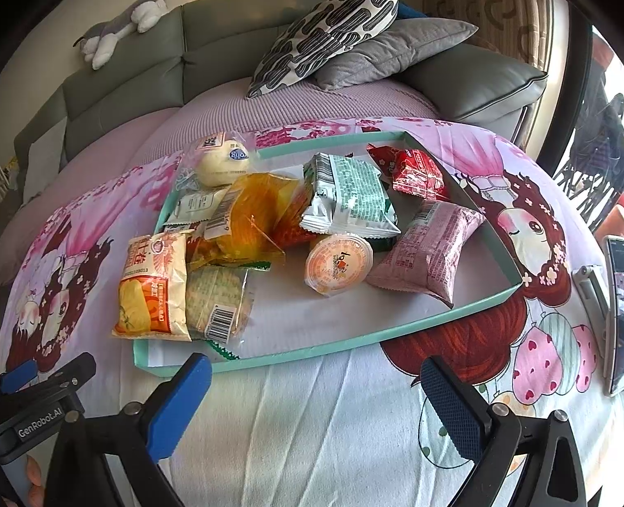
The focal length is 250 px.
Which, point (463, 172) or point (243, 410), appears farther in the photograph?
point (463, 172)

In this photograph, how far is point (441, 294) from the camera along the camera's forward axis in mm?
138

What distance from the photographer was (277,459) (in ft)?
0.369

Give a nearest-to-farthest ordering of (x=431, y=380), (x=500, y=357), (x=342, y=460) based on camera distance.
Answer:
(x=431, y=380), (x=342, y=460), (x=500, y=357)

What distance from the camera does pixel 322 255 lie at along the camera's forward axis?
158 mm

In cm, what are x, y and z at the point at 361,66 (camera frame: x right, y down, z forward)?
(10.0, -39.5, 41.4)

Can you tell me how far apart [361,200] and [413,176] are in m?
0.076

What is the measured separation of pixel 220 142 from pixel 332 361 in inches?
8.40

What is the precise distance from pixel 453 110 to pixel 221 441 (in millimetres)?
581

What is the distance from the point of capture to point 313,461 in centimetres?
11.1

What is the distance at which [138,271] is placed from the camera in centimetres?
14.3

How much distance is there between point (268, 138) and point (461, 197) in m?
0.269

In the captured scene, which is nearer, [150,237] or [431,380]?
[431,380]

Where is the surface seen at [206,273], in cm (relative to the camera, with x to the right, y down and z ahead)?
(-7.7, 1.4, 17.3)

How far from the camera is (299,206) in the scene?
0.203 m

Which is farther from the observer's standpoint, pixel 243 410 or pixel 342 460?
pixel 243 410

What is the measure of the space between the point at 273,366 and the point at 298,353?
0.094ft

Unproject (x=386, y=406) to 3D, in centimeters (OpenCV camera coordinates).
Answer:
(4.6, 9.2, 12.8)

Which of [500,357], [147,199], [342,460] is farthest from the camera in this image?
[147,199]

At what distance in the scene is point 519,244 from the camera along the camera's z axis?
18.7 cm

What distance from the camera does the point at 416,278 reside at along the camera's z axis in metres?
0.148

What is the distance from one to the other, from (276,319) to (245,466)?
0.105 m

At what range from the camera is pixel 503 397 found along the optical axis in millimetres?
115
